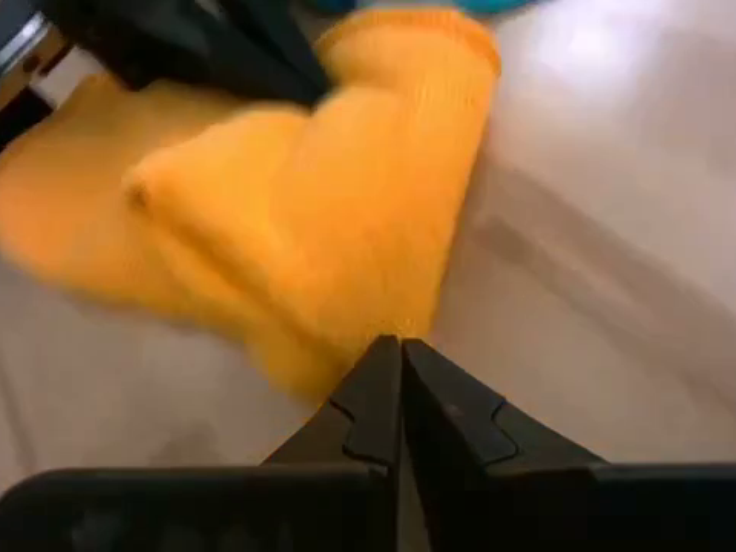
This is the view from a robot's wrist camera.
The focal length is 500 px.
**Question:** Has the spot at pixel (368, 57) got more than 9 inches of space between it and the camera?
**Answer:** No.

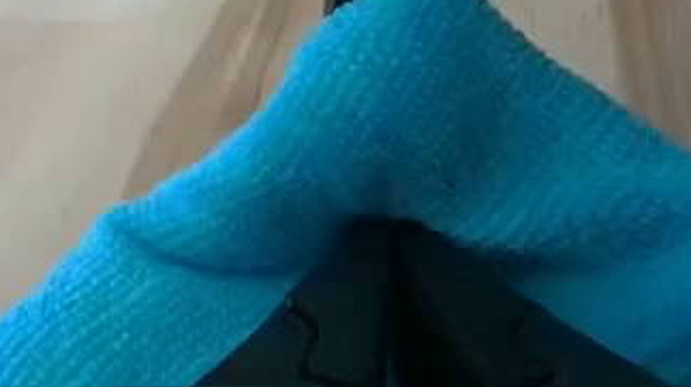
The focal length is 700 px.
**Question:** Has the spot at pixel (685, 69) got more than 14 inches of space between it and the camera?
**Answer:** No.

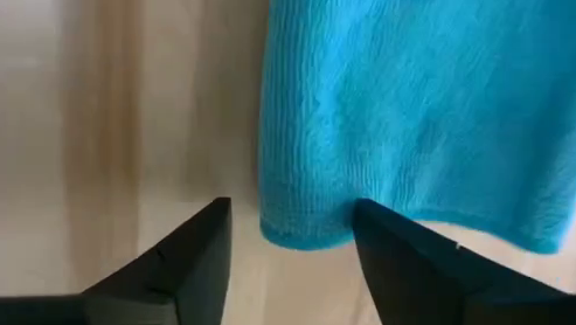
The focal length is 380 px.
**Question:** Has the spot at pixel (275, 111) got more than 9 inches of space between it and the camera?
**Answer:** No.

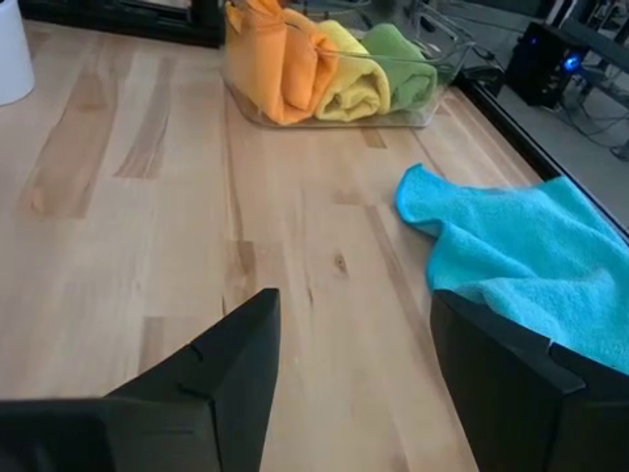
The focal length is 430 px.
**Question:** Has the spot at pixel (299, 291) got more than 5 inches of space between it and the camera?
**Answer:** Yes.

